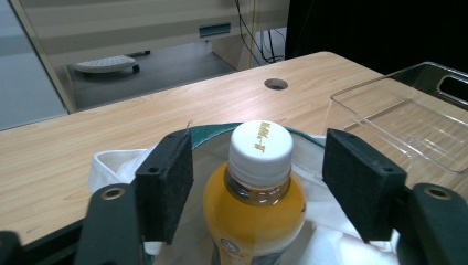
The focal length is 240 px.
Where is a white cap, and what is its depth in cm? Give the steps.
Location: (261, 148)
Edge pixels: (229, 154), (290, 154)
Span in the image = 290 - 229 = 61 px
True span: about 2.7 cm
Depth = focal length * true span / span in the image = 240 * 2.7 / 61 = 10.6 cm
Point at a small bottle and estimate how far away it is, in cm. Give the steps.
Location: (254, 195)
Edge pixels: (204, 192), (304, 192)
Span in the image = 304 - 204 = 100 px
True span: about 4.9 cm
Depth = focal length * true span / span in the image = 240 * 4.9 / 100 = 11.8 cm
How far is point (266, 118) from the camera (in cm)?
40.6
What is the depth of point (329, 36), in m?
1.49
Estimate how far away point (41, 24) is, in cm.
105.6
